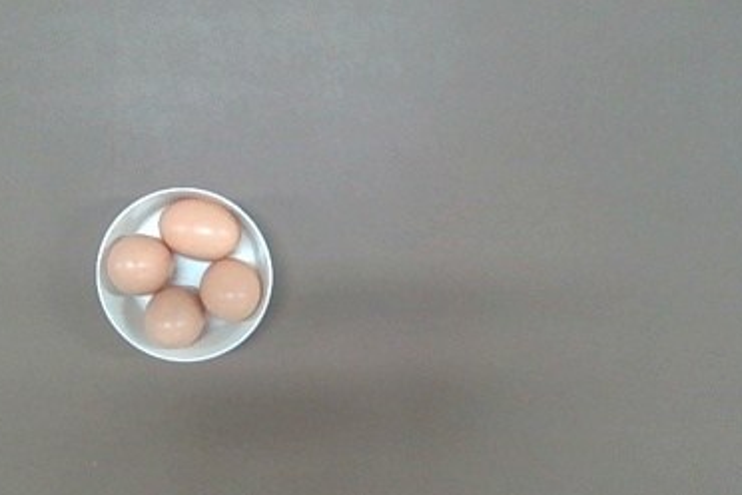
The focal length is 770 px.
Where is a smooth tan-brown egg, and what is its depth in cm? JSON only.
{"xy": [174, 314], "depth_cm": 52.6}
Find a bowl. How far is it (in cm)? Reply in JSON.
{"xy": [124, 312], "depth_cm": 53.9}
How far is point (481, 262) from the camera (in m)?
0.569
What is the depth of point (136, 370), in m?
0.581
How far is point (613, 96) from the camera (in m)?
0.552
